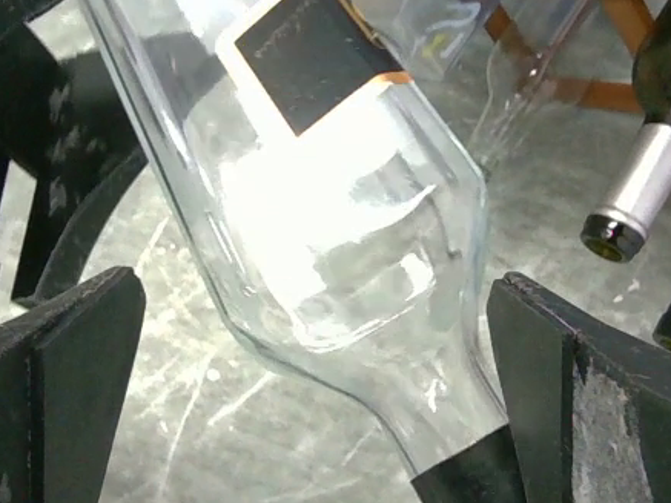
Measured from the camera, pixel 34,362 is 10.0 centimeters away.
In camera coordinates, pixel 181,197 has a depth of 15.4 centimeters.
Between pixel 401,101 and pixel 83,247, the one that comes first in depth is pixel 401,101.
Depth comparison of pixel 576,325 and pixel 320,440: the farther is pixel 320,440.
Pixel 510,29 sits 43.7 centimeters from the camera.
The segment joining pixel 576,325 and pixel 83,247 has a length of 18.4 centimeters.
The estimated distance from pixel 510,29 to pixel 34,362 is 40.8 centimeters.
